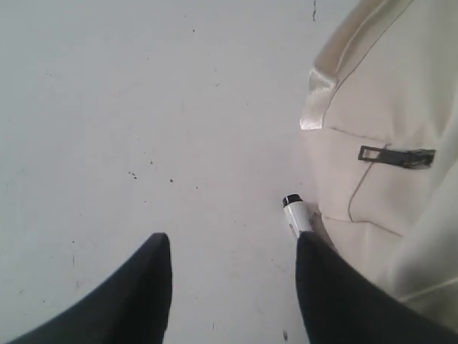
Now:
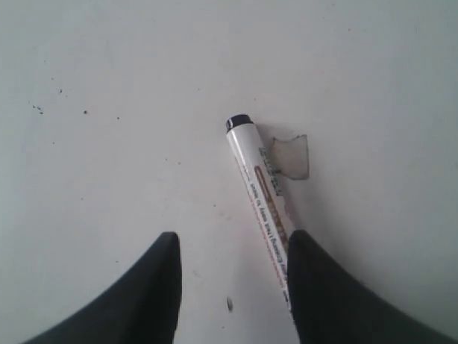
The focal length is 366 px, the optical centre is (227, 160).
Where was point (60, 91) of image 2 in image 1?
[151, 163]
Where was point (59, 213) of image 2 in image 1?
hidden
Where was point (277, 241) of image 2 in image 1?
hidden
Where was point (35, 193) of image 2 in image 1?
[131, 239]
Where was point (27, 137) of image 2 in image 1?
[124, 195]
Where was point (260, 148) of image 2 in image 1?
[309, 220]
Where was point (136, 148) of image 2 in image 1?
[211, 211]
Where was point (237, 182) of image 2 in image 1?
[289, 243]
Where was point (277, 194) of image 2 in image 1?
hidden
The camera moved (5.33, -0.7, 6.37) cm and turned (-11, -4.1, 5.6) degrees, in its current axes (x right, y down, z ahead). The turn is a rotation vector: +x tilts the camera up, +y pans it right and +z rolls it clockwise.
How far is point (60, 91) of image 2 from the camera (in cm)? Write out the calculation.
Same point in image 1: (151, 163)
Lens distortion: small
With the camera's turn undone = (151, 163) rotated by (11, 4.1, -5.6) degrees = (174, 99)
Disparity in x = 174 - 60 = 114 px
Pixels from centre = 174 - 227 = -53 px
Depth = (focal length * move right - pixels from centre * move ahead) / disparity = (366 * 5.33 - (-53) * 6.37) / 114 = (1950.78 - (-337.61)) / 114 = 2288.39 / 114 = 20.1 cm
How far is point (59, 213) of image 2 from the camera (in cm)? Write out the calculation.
Same point in image 1: hidden, so can't triangulate
Depth ≈ 17.7 cm
